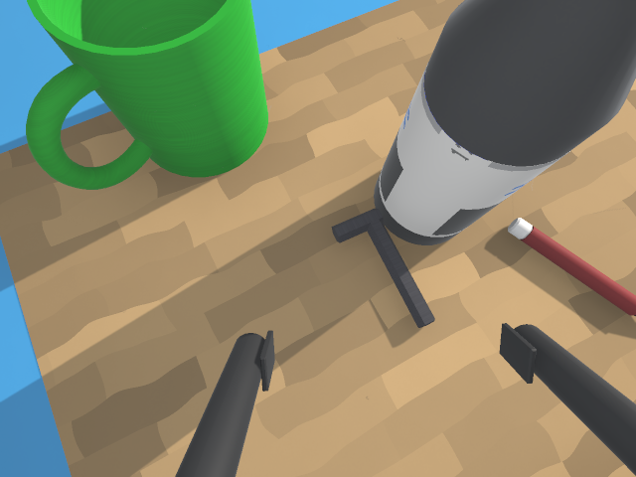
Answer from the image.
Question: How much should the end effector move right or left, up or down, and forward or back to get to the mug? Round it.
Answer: 3 inches to the left, 3 inches up and 2 inches forward.

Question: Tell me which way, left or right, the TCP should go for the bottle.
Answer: That's right.

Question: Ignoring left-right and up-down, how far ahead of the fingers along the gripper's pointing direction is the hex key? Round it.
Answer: About 3 inches, forward only.

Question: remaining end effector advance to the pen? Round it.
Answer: About 3 inches along the axis.

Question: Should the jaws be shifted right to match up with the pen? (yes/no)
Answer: Yes

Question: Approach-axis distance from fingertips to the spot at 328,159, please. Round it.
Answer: Roughly 4 inches.

